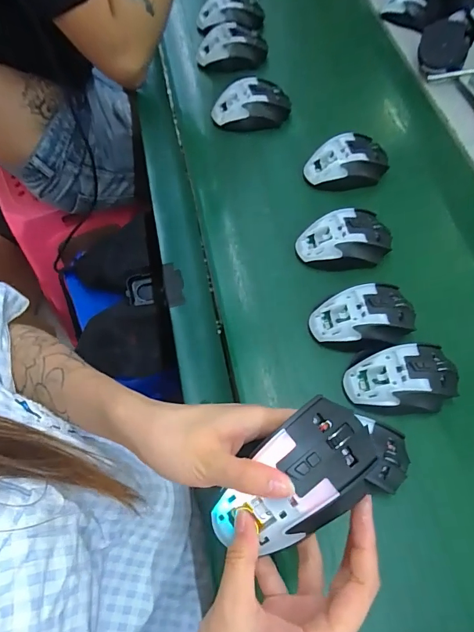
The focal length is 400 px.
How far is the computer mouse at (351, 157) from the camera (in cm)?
54.6
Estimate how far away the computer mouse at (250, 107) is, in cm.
59.6
